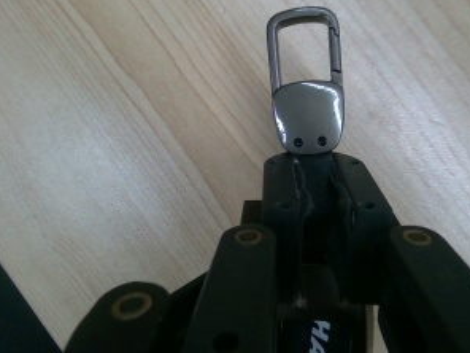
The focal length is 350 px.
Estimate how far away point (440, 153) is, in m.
0.130
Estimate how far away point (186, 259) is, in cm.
13.5
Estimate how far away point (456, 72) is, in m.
0.129
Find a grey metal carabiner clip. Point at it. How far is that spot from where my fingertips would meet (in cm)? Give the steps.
Where the fingertips would meet: pixel (309, 182), depth ~ 11.2 cm
Grey metal carabiner clip: pixel (307, 100), depth ~ 8.9 cm
Forward = object depth - fingertip depth = 8.9 - 11.2 = -2.3 cm
Right of the fingertips ~ -0.2 cm
Down from the fingertips ~ -2.2 cm
Distance = sqrt(forward**2 + right**2 + down**2) = sqrt((-2.3)**2 + (-0.2)**2 + (-2.2)**2) = 3.2 cm
